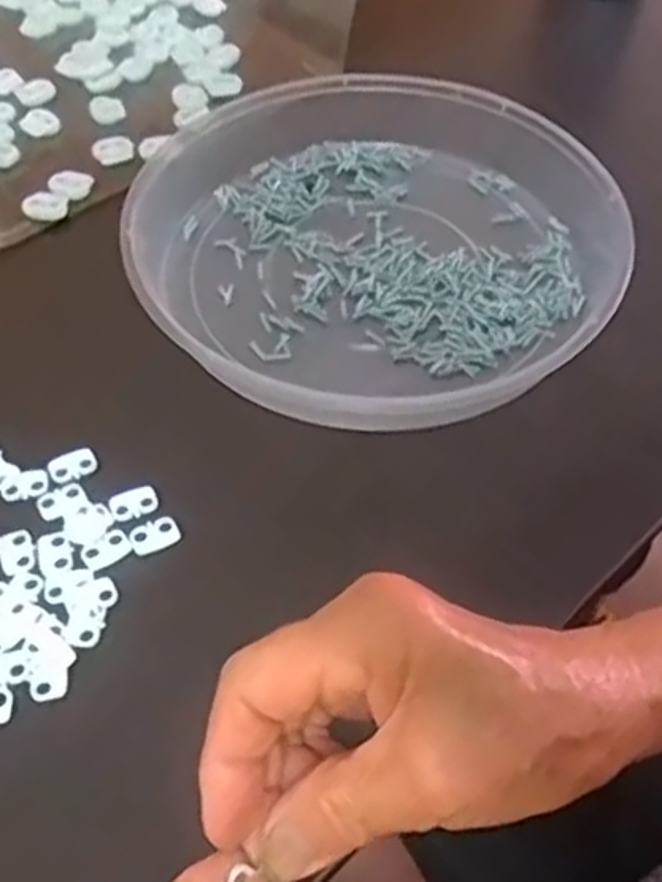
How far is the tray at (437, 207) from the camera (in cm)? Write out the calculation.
Opposite edges: (119, 249), (635, 249)
Real span ≈ 25.3 cm
Span in pixels = 635 − 119 = 516 px
Focal length ≈ 930 px
Distance = focal length × real span ÷ span in pixels = 930 × 25.3 ÷ 516 = 45.6 cm
